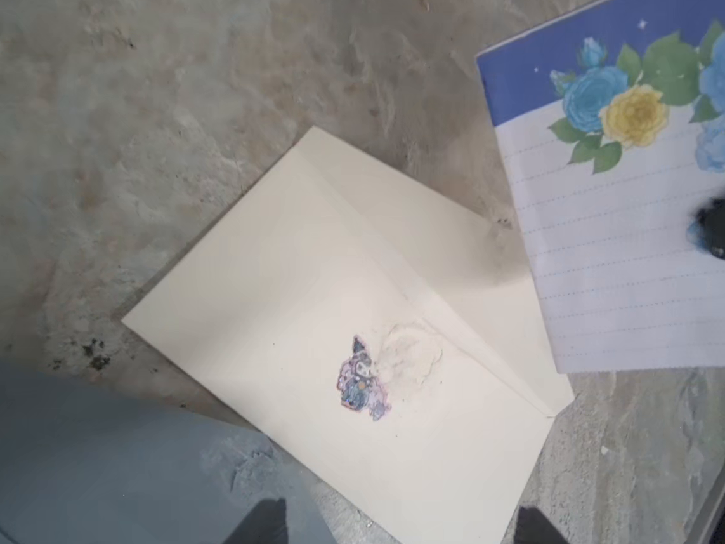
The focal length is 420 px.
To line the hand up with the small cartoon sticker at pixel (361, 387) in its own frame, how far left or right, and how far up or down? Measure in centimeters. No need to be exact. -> You'd move 2 centimeters to the left and 6 centimeters down.
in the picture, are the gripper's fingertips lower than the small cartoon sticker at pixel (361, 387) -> Yes.
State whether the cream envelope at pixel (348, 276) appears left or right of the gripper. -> Left, that's it.
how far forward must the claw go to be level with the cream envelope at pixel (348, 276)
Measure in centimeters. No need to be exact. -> Close to 14 centimeters.
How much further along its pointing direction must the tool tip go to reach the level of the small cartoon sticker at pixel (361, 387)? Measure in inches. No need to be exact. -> Looks like 4 inches.
